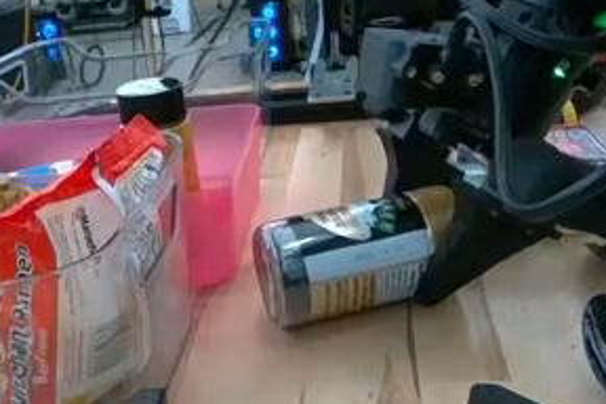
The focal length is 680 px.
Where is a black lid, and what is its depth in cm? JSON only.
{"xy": [150, 97], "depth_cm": 44.4}
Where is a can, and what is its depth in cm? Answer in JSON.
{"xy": [341, 255], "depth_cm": 36.8}
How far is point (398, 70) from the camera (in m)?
0.358
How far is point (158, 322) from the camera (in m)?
0.343
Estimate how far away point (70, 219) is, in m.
0.272
